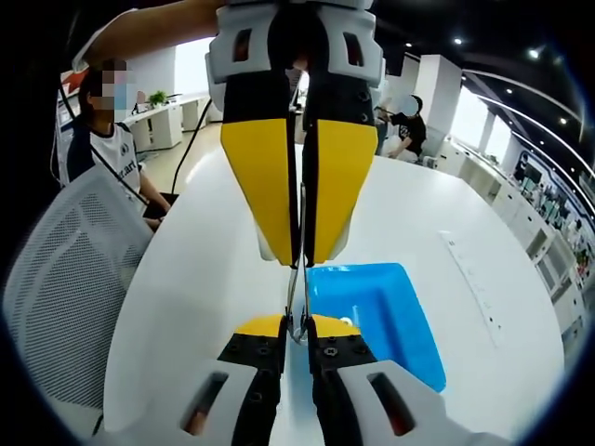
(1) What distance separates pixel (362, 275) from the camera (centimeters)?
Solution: Around 21.7 cm.
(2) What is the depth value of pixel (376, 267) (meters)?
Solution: Around 0.214 m.
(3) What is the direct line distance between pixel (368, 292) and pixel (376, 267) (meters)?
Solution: Around 0.046 m.
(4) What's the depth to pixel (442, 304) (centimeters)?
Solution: Around 23.0 cm.
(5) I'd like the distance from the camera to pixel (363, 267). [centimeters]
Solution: Around 21.1 cm.
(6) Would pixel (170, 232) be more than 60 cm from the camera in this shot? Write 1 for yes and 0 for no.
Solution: 0
